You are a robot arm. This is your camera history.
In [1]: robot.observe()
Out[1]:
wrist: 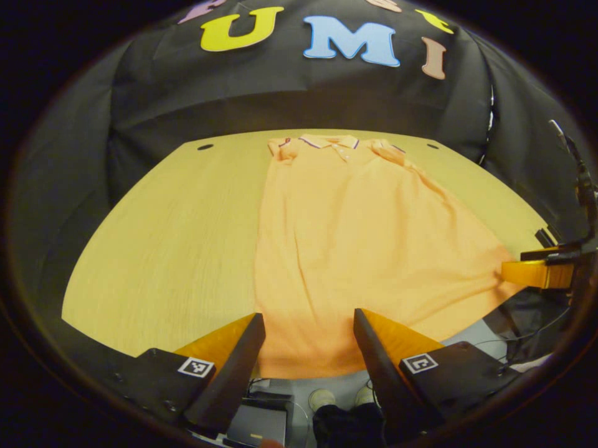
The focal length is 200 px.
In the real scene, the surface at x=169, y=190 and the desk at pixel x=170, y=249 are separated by 0.200 m, point to point.
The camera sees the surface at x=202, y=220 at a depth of 0.272 m.
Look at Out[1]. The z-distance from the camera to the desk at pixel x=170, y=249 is 0.225 m.
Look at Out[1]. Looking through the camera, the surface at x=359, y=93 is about 0.603 m away.
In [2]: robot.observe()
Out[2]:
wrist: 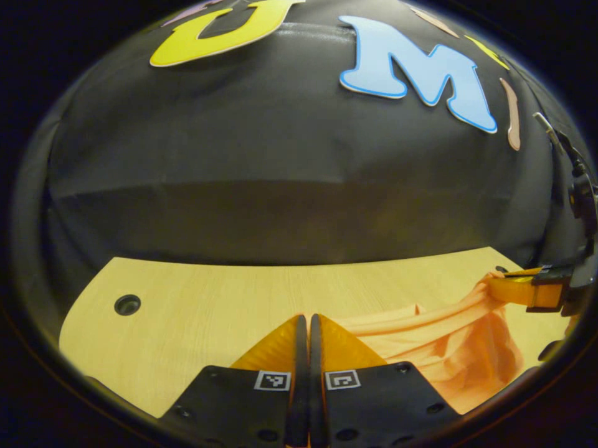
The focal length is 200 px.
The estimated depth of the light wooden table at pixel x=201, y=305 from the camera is 0.255 m.
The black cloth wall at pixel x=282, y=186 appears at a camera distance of 0.303 m.
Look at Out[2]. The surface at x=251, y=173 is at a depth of 0.290 m.
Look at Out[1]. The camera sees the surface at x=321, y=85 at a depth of 0.578 m.
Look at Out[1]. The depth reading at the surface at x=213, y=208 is 0.296 m.
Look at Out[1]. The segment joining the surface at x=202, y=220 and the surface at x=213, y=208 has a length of 0.034 m.
